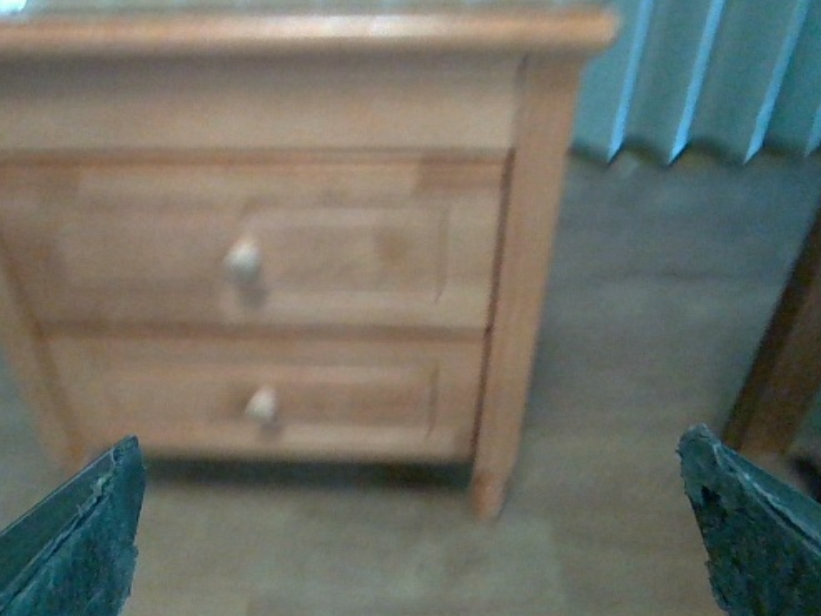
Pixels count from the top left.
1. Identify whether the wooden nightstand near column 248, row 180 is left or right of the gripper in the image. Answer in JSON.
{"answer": "left"}
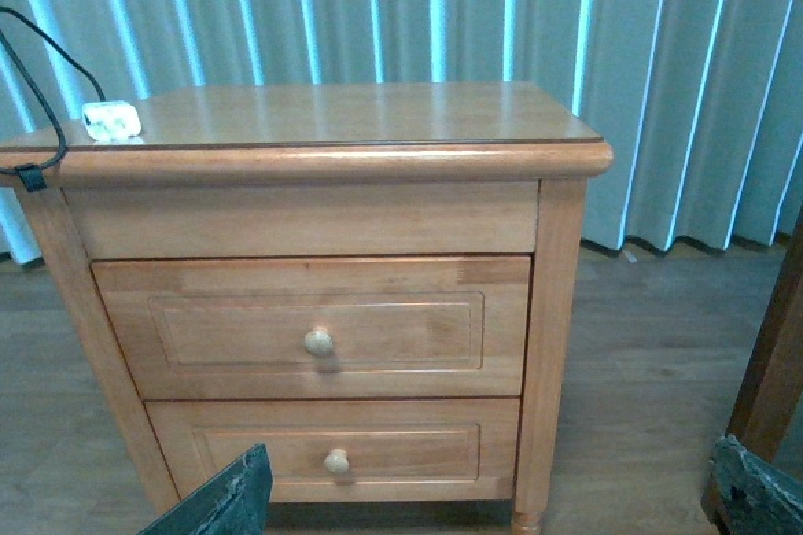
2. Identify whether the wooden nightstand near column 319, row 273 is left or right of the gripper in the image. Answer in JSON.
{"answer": "left"}
